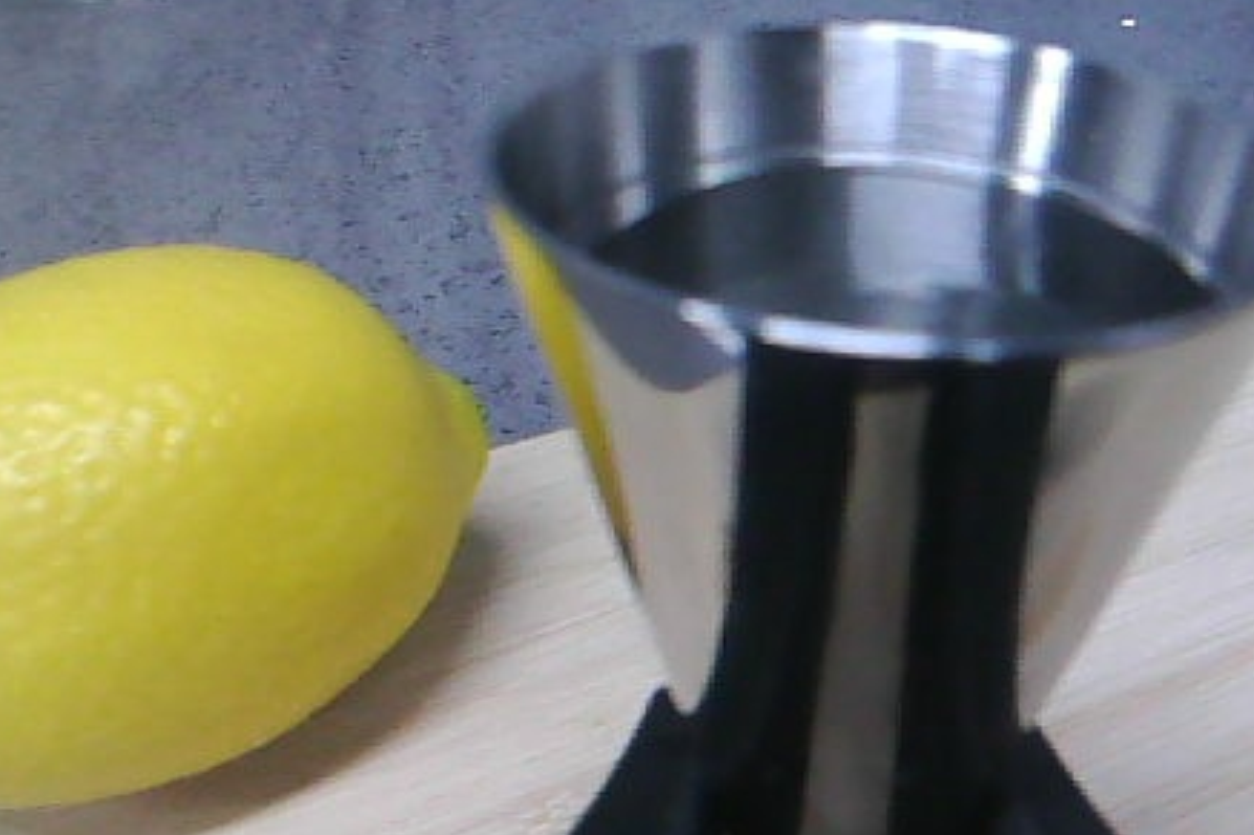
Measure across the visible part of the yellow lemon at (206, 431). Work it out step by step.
True span ~ 6.4 cm
Endpoints: (206, 248), (206, 770)
Span in pixels = 770 - 248 = 522 px
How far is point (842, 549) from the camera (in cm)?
6.7
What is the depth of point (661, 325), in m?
0.061
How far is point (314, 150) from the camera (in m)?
0.388
